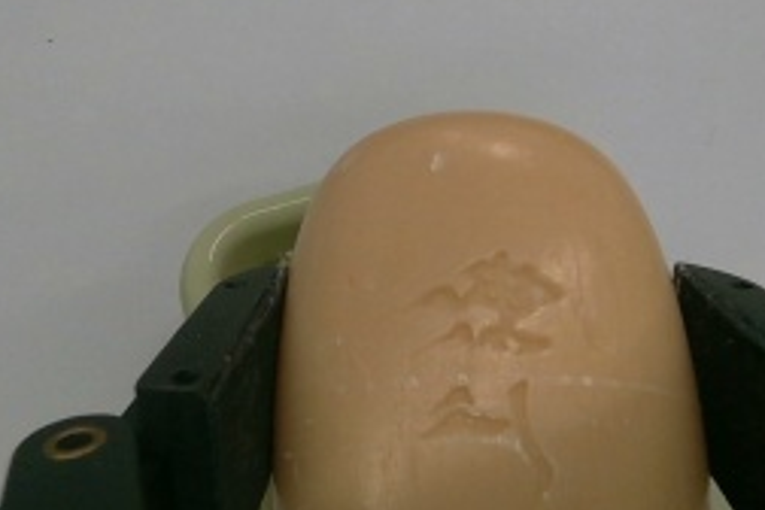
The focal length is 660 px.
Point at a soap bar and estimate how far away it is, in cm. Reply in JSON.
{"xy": [493, 478], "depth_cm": 7.1}
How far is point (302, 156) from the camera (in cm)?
19.6
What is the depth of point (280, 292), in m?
0.092
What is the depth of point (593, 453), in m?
0.073
